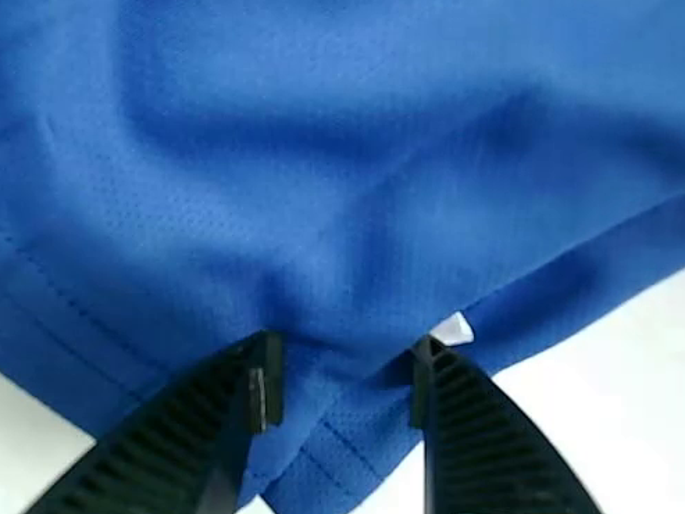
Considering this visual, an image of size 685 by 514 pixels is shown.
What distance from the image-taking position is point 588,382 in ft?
0.560

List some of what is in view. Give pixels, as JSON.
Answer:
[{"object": "blue shirt", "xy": [324, 138]}]

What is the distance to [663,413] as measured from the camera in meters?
0.176

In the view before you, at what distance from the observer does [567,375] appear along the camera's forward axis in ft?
0.556

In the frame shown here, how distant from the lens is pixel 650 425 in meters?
0.178

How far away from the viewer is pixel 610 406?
17.5 centimetres

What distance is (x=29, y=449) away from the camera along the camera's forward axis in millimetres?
142

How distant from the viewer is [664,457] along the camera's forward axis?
0.182m

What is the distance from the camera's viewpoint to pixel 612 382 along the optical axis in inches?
6.74
